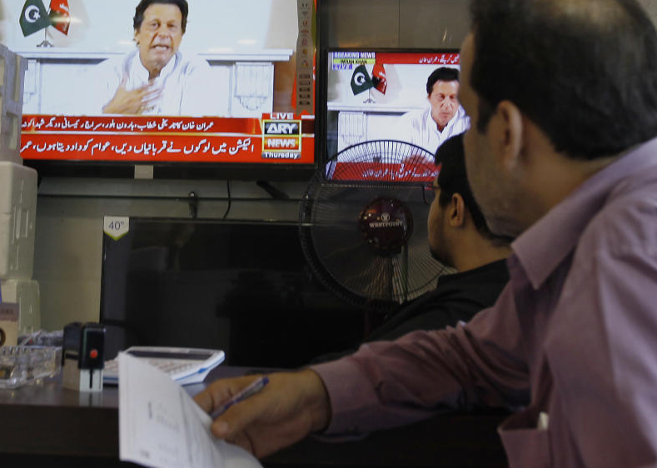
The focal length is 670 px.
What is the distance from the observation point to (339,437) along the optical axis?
94 cm

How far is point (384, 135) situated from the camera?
284cm

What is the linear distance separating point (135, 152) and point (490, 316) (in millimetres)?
2259

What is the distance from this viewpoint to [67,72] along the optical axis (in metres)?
2.95

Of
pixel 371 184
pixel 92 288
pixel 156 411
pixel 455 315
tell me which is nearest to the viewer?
pixel 156 411

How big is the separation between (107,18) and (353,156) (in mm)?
1639

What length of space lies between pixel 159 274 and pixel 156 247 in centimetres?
9

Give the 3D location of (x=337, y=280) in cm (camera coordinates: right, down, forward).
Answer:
(2, 12, 178)

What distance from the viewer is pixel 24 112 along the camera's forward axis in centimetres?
294

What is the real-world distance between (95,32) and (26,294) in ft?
3.84

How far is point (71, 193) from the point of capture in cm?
315

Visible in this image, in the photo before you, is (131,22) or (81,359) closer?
(81,359)

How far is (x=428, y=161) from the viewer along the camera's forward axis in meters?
2.01

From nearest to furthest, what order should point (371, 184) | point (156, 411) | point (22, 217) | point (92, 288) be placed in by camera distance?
1. point (156, 411)
2. point (371, 184)
3. point (22, 217)
4. point (92, 288)

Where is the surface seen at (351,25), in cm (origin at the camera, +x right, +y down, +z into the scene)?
(11, -96, 310)

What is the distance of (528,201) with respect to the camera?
773 mm

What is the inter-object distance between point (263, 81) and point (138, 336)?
4.07 ft

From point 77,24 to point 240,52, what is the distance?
29.1 inches

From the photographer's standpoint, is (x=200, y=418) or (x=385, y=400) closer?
(x=200, y=418)

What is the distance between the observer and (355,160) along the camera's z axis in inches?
74.9

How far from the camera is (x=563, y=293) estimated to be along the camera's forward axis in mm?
585

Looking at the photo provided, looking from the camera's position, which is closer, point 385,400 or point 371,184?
point 385,400

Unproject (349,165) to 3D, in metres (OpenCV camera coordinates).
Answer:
(0.06, -0.20, 1.91)
